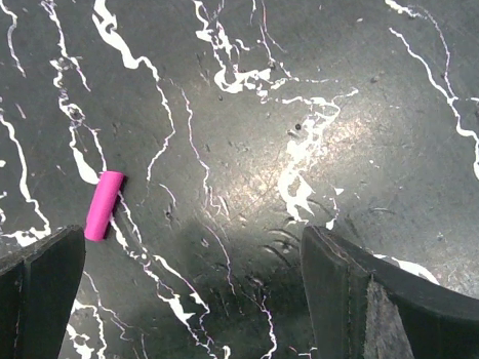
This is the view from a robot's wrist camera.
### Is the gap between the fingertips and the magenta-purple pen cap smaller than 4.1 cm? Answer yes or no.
No

